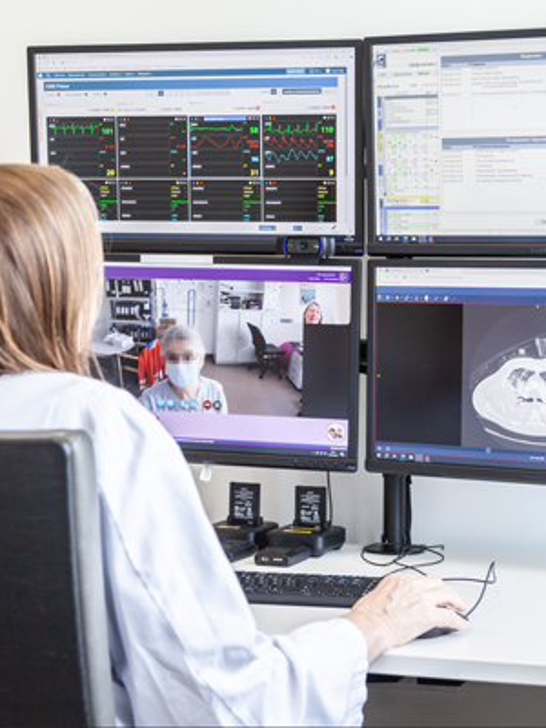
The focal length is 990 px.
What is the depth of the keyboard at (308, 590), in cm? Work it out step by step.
Endpoints: (238, 579), (377, 585)
Real span: about 22.0 cm
Apparent span = sqrt((377 - 238)^2 + (585 - 579)^2) = 139 px
Distance = focal length * real span / apparent span = 990 * 22.0 / 139 = 156.7 cm
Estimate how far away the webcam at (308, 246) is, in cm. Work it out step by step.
Endpoints: (281, 247), (335, 247)
Real span: about 10.1 cm
Apparent span = 335 - 281 = 54 px
Distance = focal length * real span / apparent span = 990 * 10.1 / 54 = 185.2 cm
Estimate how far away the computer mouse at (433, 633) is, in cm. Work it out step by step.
Endpoints: (416, 638), (454, 629)
Real span: about 5.6 cm
Apparent span = sqrt((454 - 416)^2 + (638 - 629)^2) = 39 px
Distance = focal length * real span / apparent span = 990 * 5.6 / 39 = 142.2 cm
